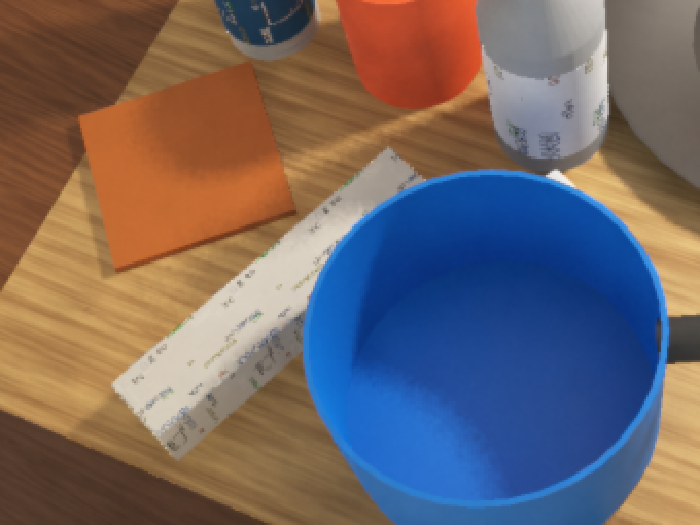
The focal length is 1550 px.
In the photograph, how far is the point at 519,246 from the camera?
0.810 m

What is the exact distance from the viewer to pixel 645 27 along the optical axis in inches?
34.20

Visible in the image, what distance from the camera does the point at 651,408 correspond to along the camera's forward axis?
693 mm

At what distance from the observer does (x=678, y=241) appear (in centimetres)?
82.1

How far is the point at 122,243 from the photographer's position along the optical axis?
0.871 meters

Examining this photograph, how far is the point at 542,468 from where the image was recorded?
0.774 meters

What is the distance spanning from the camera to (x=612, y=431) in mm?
776

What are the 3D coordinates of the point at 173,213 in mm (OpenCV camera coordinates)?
(-98, -28, 874)

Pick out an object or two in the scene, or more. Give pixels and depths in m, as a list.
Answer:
- bottle (544,52): 0.752 m
- pot (546,355): 0.801 m

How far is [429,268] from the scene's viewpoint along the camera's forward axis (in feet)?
2.693
